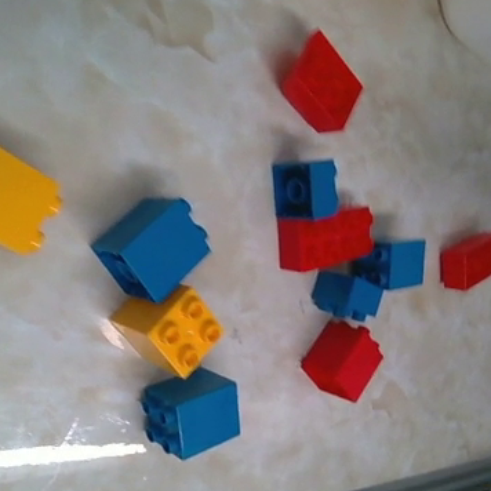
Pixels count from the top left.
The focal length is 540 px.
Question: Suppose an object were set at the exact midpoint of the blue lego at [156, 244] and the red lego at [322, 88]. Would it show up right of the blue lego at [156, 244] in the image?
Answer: Yes.

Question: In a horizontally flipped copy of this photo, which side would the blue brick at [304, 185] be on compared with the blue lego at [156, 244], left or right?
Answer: Left.

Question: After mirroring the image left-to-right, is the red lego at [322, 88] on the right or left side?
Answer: Left.

